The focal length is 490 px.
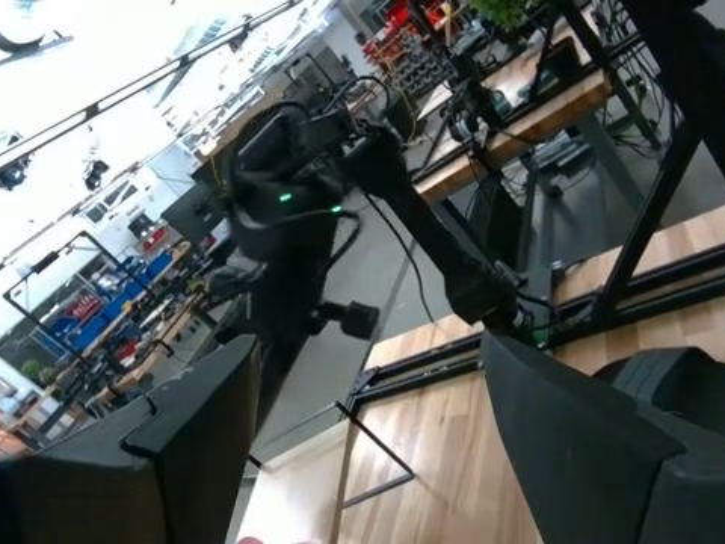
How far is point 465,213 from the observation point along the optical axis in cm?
206.9

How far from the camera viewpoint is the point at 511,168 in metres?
2.878

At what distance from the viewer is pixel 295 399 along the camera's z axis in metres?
3.372

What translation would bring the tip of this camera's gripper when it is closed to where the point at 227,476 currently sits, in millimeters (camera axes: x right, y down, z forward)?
(-28, 15, -27)

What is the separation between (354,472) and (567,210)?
6.600ft

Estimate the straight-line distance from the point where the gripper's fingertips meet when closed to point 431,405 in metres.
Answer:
0.801

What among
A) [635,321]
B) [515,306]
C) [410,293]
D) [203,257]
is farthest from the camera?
[203,257]

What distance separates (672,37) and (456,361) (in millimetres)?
576

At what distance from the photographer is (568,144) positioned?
2717 millimetres

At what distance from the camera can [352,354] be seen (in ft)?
10.730

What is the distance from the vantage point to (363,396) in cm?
101.0

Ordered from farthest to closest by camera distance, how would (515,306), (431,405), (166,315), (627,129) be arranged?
1. (166,315)
2. (627,129)
3. (431,405)
4. (515,306)

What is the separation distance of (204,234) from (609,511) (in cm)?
464.2

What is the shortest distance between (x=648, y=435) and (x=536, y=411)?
0.84 inches

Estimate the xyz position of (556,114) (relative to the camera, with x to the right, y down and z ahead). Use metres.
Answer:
(0.593, -0.485, 1.529)

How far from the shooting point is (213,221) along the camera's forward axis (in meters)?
4.528

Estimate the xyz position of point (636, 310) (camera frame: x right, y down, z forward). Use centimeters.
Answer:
(37.8, 5.3, 69.1)

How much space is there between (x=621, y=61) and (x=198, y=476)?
5.960 feet

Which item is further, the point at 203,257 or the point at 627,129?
the point at 203,257

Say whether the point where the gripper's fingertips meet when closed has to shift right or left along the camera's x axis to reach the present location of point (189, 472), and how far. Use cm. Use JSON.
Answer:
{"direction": "left", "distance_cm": 2.9}

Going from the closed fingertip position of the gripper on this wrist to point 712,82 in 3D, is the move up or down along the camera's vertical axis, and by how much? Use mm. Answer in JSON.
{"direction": "up", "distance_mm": 205}

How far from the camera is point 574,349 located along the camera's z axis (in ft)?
2.414

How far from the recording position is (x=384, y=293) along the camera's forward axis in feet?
11.791

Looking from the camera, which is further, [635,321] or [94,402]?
[94,402]

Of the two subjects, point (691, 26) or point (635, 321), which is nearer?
point (691, 26)

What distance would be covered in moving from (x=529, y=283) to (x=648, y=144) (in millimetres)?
2026

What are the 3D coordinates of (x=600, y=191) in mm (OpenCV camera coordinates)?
(1130, -386, 2382)
